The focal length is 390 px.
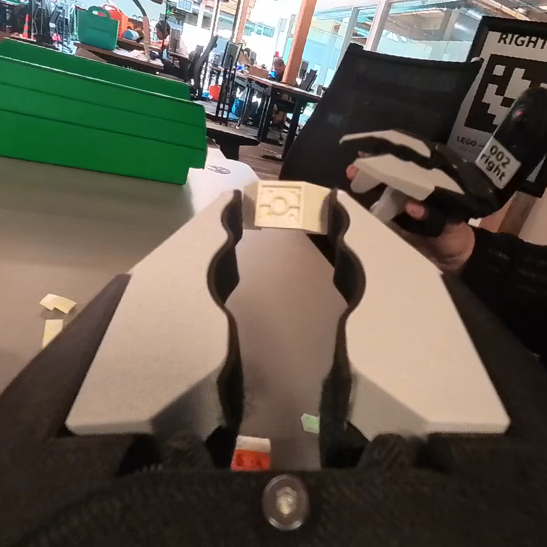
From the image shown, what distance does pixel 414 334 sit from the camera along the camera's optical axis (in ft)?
0.259

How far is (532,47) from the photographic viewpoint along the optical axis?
2.353ft

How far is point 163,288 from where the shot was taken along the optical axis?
0.298ft

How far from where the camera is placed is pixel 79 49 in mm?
3364

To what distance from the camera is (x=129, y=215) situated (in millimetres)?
374

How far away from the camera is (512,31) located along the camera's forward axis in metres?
0.729

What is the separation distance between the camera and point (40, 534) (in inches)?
2.10

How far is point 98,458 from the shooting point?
6.3 centimetres

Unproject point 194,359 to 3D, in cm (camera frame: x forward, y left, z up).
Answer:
(7.6, 1.4, -1.5)

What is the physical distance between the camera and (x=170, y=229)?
370 millimetres
